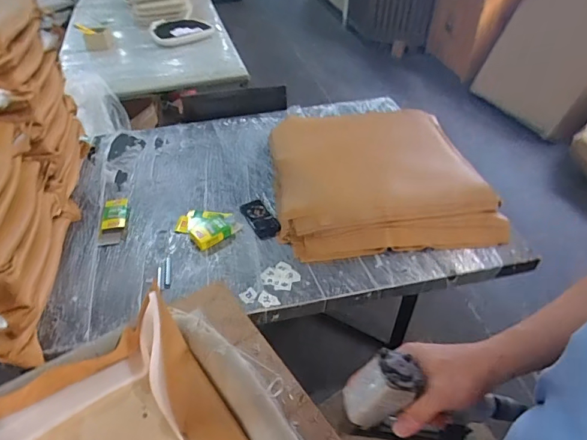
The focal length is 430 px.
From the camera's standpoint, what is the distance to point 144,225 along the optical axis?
1351 mm

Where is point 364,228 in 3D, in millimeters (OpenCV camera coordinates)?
(205, 25, 1264)

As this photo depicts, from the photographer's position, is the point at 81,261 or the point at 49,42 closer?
the point at 81,261

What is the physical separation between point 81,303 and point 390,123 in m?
1.14

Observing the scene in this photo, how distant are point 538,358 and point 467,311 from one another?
1752 millimetres

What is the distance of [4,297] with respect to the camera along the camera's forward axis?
2.947 ft

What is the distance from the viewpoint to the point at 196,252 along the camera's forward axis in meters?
1.26

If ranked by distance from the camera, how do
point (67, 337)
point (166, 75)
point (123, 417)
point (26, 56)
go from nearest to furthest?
point (123, 417), point (67, 337), point (26, 56), point (166, 75)

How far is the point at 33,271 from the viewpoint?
101.1 centimetres

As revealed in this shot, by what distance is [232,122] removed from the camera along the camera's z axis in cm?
183.1

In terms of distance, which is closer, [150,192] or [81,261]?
[81,261]

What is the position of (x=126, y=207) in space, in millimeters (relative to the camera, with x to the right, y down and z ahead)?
(-566, -42, 1399)

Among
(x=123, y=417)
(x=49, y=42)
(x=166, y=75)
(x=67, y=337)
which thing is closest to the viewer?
(x=123, y=417)

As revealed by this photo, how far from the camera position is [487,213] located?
131.4 cm

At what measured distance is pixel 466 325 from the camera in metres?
2.09

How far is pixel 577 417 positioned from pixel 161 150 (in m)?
1.62

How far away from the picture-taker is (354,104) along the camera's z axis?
1.88 metres

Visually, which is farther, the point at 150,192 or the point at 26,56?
the point at 150,192

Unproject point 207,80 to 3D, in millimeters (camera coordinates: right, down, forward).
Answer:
(-506, -818, 2452)

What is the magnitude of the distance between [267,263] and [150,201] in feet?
1.65

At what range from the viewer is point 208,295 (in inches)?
30.64

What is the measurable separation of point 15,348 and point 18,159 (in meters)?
0.49

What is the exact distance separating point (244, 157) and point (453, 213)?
30.85 inches
